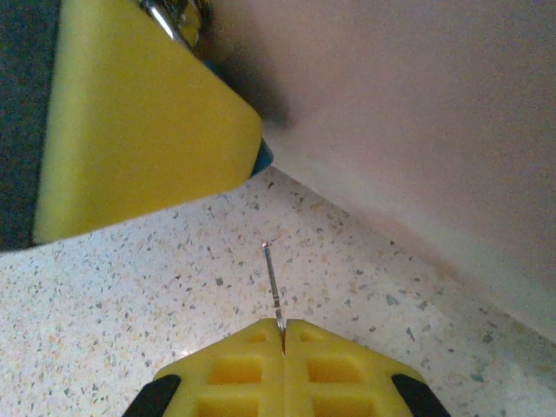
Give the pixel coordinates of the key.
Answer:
[274,282]

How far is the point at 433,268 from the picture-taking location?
0.376 feet

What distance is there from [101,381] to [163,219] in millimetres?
79

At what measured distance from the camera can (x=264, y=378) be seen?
2.49 inches

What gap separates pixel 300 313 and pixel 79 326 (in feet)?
0.39

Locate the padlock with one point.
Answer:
(174,13)

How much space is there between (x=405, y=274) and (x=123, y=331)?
12.7cm

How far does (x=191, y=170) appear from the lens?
5.8 cm

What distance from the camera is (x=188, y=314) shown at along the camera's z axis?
147mm

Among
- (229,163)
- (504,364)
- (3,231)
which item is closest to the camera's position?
(3,231)

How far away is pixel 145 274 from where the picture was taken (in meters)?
0.17

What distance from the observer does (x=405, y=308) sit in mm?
113

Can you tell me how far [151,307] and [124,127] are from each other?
0.13 metres

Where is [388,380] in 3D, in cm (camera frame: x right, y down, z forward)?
(2.0, 3.1, 6.1)

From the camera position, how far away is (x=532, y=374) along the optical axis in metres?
0.09

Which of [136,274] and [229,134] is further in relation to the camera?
[136,274]

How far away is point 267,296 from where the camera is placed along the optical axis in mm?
136

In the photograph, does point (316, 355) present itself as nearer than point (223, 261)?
Yes

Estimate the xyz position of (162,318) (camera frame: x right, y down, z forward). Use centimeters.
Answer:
(-5.2, 4.8, 15.1)
